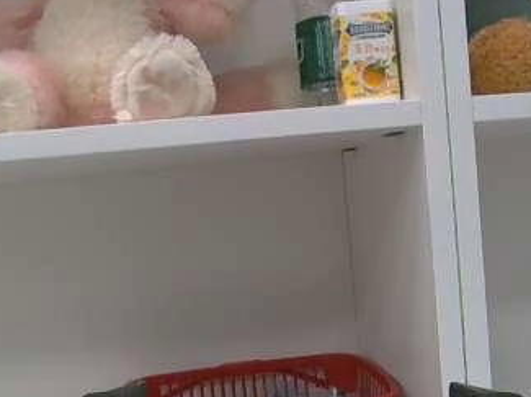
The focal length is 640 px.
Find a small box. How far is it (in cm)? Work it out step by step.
Pixel: (365, 23)
Edge pixels: (335, 53), (397, 48)
Apparent size = sqrt((397 - 335)**2 + (53 - 48)**2) = 62 px
Real size ~ 4.6 cm
Depth = focal length * real size / apparent size = 640 * 4.6 / 62 = 47.5 cm
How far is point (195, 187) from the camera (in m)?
0.664
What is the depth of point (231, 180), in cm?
66.8
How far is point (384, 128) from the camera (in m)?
0.445
